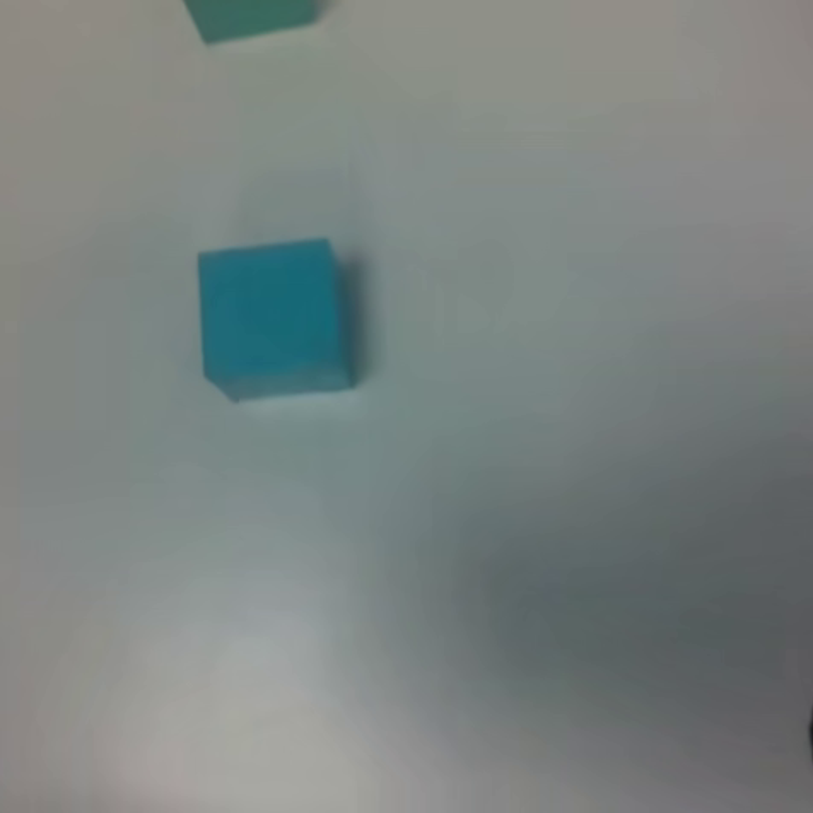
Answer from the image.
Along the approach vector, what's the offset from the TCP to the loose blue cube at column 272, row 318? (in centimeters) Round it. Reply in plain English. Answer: Roughly 18 cm.
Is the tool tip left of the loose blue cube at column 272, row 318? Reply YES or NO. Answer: NO
